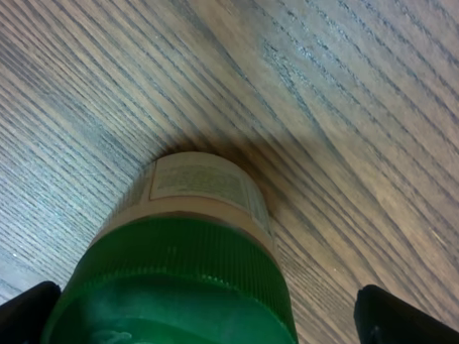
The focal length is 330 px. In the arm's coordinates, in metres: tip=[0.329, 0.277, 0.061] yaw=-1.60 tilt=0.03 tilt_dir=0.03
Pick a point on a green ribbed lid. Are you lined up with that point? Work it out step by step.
Green ribbed lid: pixel (181, 293)
Going straight down, the gripper lands at: (211, 300)
Offset right in the image ≈ -0.007 m
Offset up in the image ≈ 0.018 m
Image right, in the arm's axes = (cos(yaw), sin(yaw)) = (cos(-1.60), sin(-1.60)) = (-0.029, -1.000)
Image up, in the arm's axes = (-sin(yaw), cos(yaw)) = (1.000, -0.029)
Move = offset right × image right + offset up × image up = -0.007 × (-0.029, -1.000) + 0.018 × (1.000, -0.029) = (0.018, 0.006) m
Target = tip + move = (0.329, 0.277) + (0.018, 0.006) = (0.347, 0.283) m
Length of the move = √(0.018² + 0.006²) = 0.019 m
Lined up (within 0.02 m)? 0.019 < 0.02, so yes
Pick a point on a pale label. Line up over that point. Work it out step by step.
Pale label: pixel (200, 182)
Going straight down, the gripper lands at: (211, 300)
Offset right in the image ≈ -0.005 m
Offset up in the image ≈ 0.024 m
Image right, in the arm's axes = (cos(yaw), sin(yaw)) = (cos(-1.60), sin(-1.60)) = (-0.029, -1.000)
Image up, in the arm's axes = (-sin(yaw), cos(yaw)) = (1.000, -0.029)
Move = offset right × image right + offset up × image up = -0.005 × (-0.029, -1.000) + 0.024 × (1.000, -0.029) = (0.024, 0.004) m
Target = tip + move = (0.329, 0.277) + (0.024, 0.004) = (0.353, 0.281) m
Length of the move = √(0.024² + 0.004²) = 0.024 m
Lined up before the move (within 0.02 m)? 0.024 ≥ 0.02, so no
